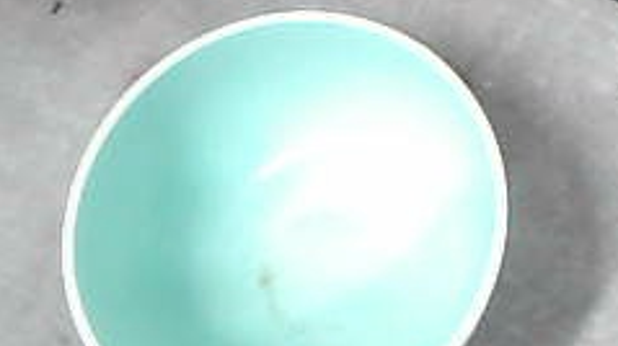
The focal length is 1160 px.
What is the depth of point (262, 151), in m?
0.360
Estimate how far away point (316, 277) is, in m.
0.354
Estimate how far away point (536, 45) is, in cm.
36.6
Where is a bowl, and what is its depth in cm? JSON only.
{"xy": [288, 223], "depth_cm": 36.3}
